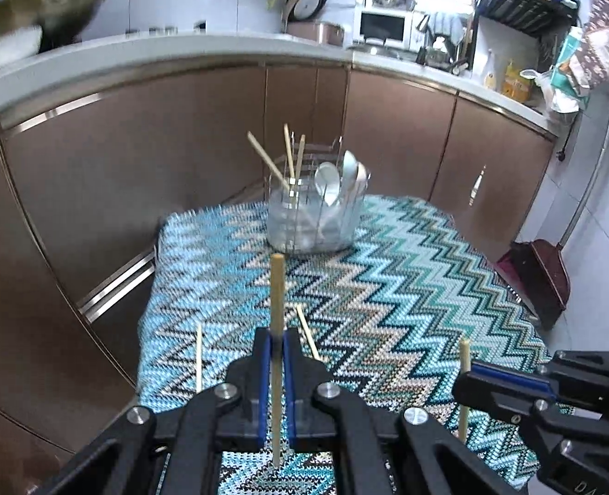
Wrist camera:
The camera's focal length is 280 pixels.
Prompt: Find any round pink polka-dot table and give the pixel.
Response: round pink polka-dot table not found

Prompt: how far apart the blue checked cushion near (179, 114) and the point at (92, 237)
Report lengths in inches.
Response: not found

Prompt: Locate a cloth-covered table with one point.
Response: (420, 296)

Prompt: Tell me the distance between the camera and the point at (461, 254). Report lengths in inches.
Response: 19.4 in

